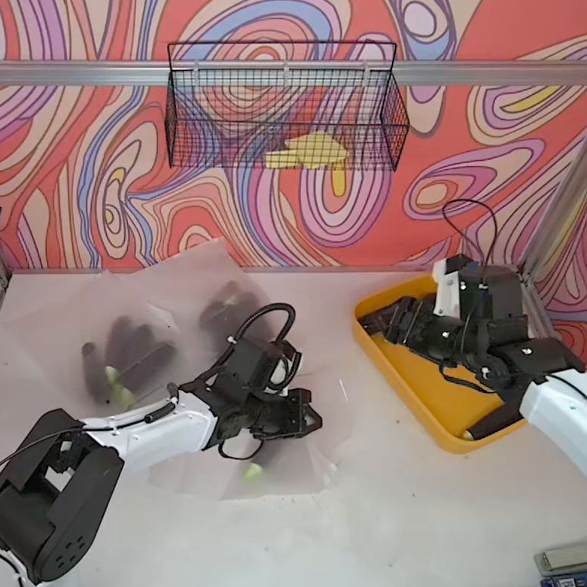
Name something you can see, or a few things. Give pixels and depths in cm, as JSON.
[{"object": "dark purple eggplant", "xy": [93, 377], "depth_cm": 101.9}, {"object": "yellow item in basket", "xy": [311, 150], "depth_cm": 92.7}]
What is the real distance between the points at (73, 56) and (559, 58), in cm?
80.8
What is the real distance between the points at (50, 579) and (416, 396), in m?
0.660
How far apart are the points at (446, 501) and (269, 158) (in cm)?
62.6
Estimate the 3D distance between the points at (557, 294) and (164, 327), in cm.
83.2
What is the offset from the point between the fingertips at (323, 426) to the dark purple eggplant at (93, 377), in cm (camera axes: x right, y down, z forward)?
-40.4, -6.3, 14.7
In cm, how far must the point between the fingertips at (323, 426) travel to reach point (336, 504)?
13.5
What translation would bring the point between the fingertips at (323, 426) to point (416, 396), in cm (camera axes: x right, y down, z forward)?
16.7, -3.9, 6.5
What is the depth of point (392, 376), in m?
0.969
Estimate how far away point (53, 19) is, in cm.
86.4
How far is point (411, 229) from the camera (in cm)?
118.0
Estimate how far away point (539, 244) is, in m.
1.198
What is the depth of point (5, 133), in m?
1.009
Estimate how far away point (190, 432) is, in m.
0.619
